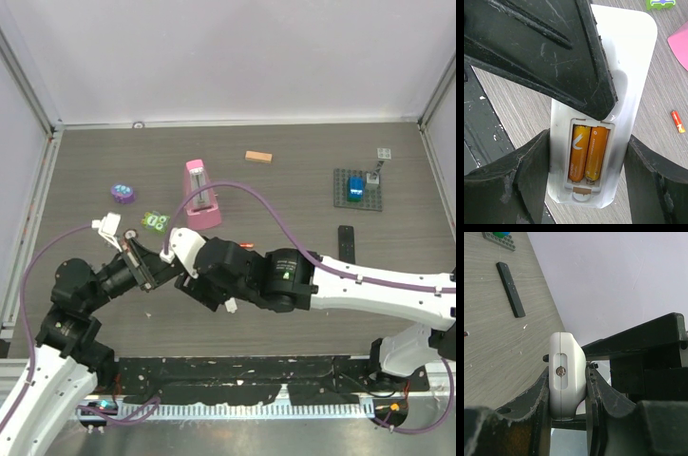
Question: Relative to the gripper, how far over to the left or right is the white plastic remote control at [630, 60] in millimetres? A rough figure will do.
Answer: right 22

